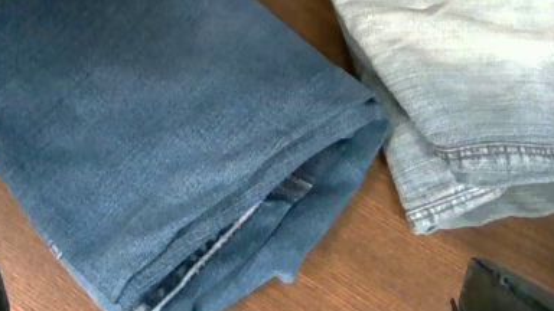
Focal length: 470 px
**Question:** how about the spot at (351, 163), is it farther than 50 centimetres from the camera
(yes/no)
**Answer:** No.

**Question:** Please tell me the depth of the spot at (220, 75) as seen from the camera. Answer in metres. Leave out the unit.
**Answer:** 0.248

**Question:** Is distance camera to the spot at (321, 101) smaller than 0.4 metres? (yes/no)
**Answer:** Yes.

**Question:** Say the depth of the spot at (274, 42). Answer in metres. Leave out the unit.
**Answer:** 0.256

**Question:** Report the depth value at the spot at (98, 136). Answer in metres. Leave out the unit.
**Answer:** 0.242

